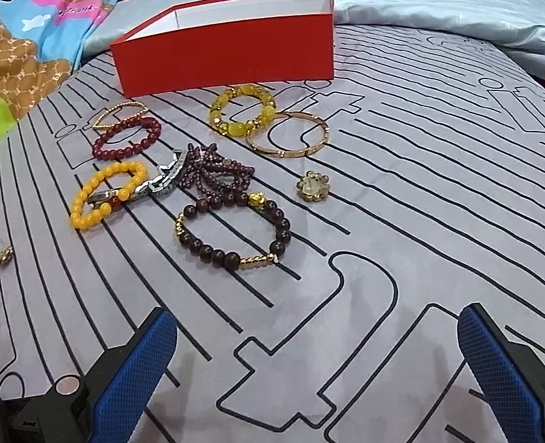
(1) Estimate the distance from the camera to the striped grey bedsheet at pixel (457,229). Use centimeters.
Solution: about 16.7 centimeters
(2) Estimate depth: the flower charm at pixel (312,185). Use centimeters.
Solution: about 19.9 centimeters
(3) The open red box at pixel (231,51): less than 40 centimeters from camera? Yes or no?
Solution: yes
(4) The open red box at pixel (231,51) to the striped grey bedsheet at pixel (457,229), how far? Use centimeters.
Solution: about 25.2 centimeters
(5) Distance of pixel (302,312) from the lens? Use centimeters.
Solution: about 15.0 centimeters
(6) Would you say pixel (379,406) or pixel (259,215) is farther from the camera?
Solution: pixel (259,215)
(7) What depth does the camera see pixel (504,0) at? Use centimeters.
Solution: about 54.2 centimeters
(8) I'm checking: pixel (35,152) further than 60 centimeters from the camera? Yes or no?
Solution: no
